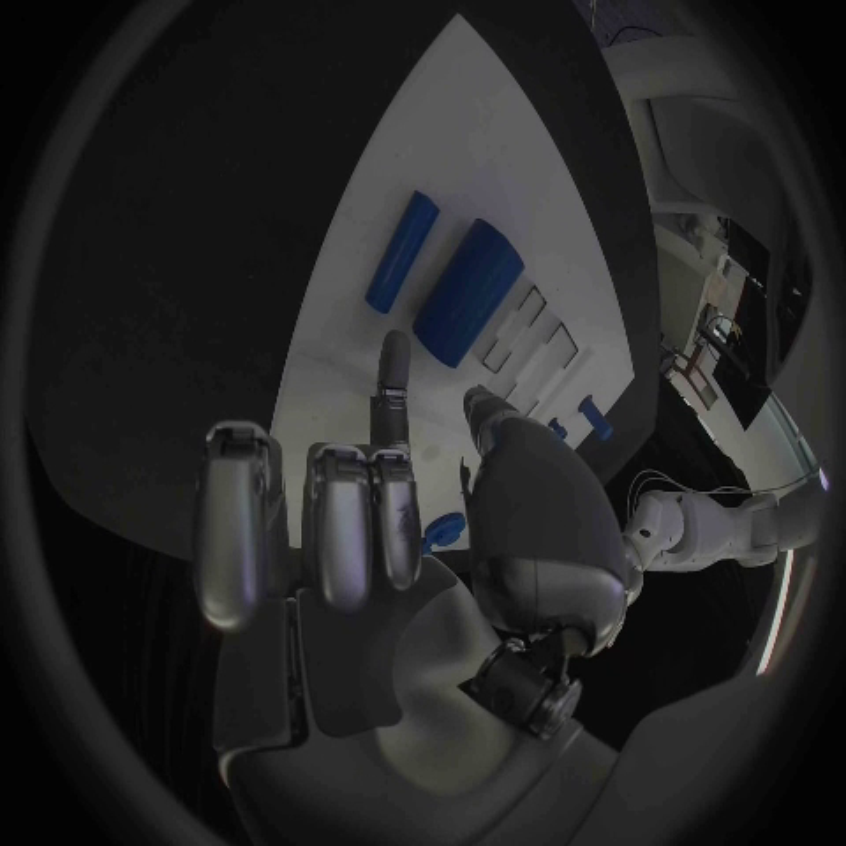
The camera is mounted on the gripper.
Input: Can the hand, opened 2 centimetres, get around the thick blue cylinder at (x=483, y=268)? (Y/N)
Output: N.
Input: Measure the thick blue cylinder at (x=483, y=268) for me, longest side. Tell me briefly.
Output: Roughly 6.3 centimetres.
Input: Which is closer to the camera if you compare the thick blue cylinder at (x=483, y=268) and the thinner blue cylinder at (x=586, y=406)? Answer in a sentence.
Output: The thick blue cylinder is closest.
